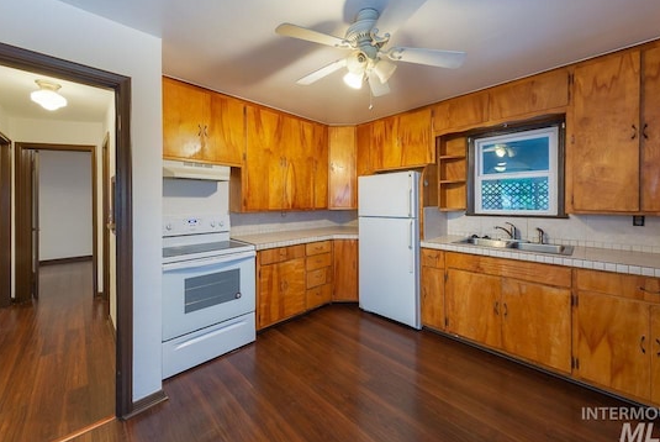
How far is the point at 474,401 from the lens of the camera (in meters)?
1.95

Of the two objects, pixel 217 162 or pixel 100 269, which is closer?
pixel 217 162

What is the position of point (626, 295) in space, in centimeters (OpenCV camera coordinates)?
(187, 47, 187)

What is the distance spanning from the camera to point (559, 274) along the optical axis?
2.12 metres

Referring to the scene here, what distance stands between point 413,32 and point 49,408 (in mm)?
3263

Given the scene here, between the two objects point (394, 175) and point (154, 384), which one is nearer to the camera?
point (154, 384)

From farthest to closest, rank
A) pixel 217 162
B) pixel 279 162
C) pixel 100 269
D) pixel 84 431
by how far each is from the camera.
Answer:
pixel 100 269
pixel 279 162
pixel 217 162
pixel 84 431

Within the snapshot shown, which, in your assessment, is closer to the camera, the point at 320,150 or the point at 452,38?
the point at 452,38

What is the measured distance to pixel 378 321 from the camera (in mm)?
3196

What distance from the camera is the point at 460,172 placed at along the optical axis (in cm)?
320

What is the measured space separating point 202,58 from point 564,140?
2.98m

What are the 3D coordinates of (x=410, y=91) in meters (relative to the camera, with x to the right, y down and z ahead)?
(0.75, -1.21, 2.72)

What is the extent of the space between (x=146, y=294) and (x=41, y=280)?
15.2ft

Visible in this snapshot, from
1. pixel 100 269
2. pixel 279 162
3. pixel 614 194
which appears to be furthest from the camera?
pixel 100 269

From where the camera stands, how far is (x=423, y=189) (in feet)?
10.1

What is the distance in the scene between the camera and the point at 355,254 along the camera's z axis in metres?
3.61

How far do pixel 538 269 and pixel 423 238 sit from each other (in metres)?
1.03

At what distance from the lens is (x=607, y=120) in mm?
2091

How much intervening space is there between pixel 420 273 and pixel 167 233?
7.99 ft

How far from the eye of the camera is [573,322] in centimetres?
208

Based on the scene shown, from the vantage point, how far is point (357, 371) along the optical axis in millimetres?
2295

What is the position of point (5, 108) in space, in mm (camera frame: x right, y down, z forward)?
(-3573, -1249, 3188)

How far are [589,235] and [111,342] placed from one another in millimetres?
4344
